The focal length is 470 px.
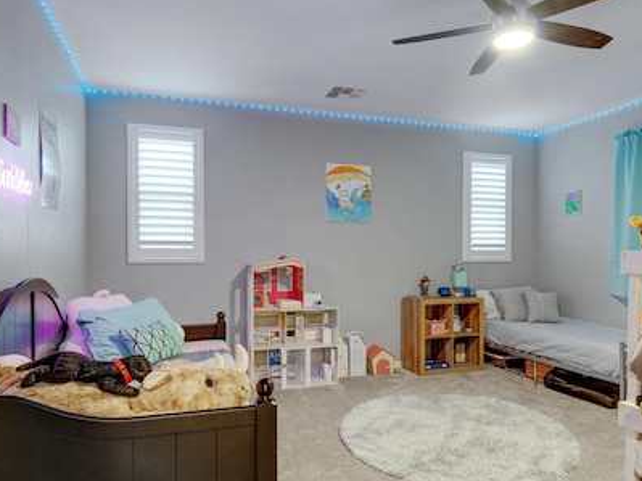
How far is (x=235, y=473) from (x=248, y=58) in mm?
2827

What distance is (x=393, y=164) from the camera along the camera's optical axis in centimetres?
489

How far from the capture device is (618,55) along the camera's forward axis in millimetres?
3203

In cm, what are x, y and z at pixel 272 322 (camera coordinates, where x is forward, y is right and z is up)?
(439, -45, -78)

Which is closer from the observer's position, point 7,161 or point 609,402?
point 7,161

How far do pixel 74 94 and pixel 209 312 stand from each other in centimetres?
206

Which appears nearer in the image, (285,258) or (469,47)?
(469,47)

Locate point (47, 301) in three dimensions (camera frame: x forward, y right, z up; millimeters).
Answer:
(2466, -1415, -323)

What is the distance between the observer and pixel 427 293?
487cm

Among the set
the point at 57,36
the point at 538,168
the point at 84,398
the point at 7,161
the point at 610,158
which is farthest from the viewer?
the point at 538,168

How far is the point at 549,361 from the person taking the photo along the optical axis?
13.2 feet

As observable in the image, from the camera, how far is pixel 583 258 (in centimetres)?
476

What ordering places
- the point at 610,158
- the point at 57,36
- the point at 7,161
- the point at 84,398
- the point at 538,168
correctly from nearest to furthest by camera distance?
the point at 84,398, the point at 7,161, the point at 57,36, the point at 610,158, the point at 538,168

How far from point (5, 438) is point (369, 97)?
3646mm

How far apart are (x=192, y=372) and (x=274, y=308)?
285cm

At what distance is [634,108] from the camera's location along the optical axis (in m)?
4.23

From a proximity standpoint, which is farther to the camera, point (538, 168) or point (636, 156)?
point (538, 168)

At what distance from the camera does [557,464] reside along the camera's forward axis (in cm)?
252

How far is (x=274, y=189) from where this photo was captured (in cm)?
453

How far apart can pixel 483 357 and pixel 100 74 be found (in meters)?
4.38

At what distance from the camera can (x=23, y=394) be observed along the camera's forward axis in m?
1.28

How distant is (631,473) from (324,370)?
303cm

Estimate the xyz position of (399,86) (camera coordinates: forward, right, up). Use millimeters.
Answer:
(3826, 644, 1243)
